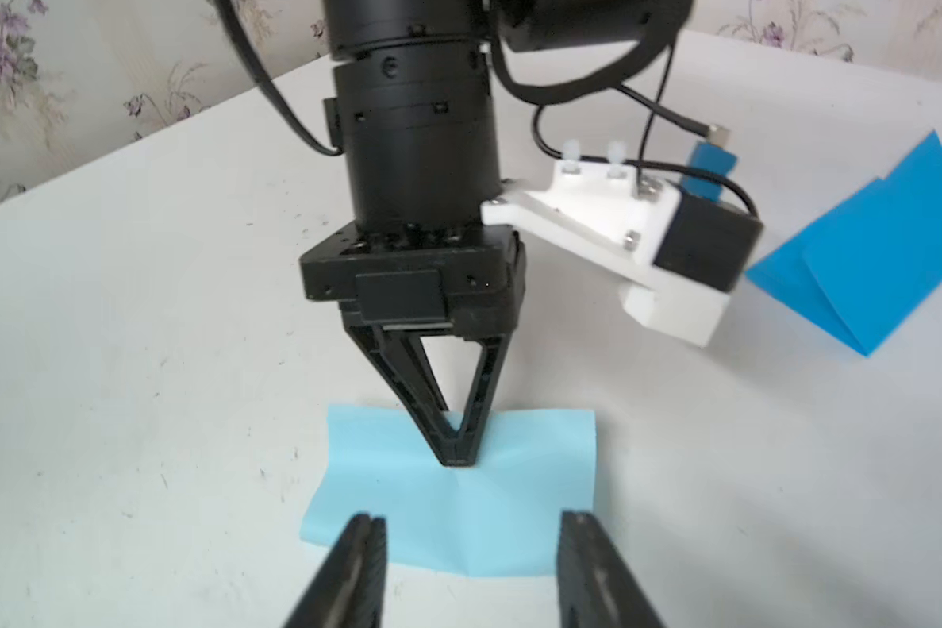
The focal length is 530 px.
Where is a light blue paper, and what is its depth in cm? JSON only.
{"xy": [474, 522], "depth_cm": 21.9}
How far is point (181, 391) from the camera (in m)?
0.296
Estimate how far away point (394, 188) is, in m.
0.184
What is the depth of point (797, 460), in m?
0.215
